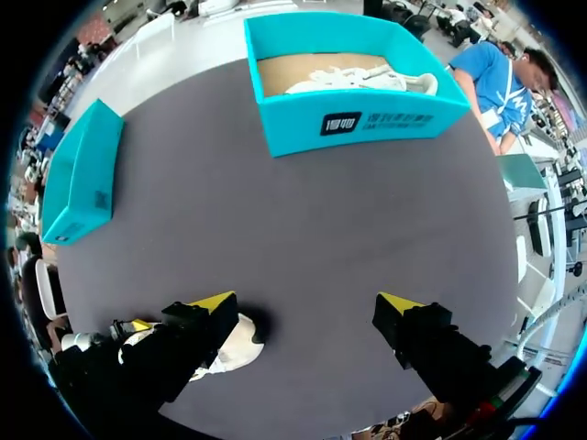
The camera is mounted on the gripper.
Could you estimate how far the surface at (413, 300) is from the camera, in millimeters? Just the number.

295

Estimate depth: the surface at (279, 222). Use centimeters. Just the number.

29.7

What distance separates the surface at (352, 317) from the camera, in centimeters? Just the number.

28.6

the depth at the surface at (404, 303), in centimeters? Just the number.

8.7

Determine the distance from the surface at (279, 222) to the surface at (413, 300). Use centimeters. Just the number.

27.5

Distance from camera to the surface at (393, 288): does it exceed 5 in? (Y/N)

Y

